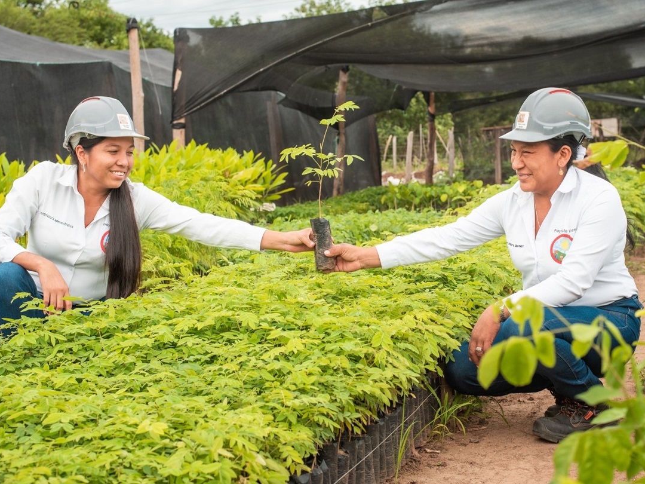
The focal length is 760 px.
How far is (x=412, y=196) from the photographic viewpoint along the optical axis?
10.2 m

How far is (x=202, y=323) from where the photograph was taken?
2952 millimetres

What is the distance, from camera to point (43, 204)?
389cm

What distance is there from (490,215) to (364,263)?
2.20ft

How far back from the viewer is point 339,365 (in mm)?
2667

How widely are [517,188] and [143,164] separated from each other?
12.9ft

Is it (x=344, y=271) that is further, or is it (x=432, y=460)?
(x=344, y=271)

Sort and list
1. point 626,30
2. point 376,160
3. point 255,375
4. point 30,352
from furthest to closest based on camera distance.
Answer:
point 376,160
point 626,30
point 30,352
point 255,375

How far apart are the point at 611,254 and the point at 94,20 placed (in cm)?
2985

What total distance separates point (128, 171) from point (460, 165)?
41.2ft

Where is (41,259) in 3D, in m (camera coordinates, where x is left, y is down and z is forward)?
(1.29, 0.08, 3.56)

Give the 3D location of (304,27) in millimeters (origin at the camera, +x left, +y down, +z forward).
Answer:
(177, -2177, 7709)

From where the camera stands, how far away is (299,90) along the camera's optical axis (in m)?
9.73

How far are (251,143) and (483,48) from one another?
18.5 feet

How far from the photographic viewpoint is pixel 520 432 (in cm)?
359

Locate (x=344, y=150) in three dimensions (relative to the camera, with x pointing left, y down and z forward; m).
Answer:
(-0.30, -1.26, 10.46)

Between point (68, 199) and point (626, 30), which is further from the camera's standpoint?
point (626, 30)

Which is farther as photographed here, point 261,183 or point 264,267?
point 261,183

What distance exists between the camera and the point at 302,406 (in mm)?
2429

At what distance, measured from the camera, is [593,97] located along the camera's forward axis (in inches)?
501

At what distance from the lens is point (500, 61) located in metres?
8.73

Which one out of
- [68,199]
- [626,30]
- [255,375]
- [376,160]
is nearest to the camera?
[255,375]

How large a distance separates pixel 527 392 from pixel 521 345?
257 centimetres
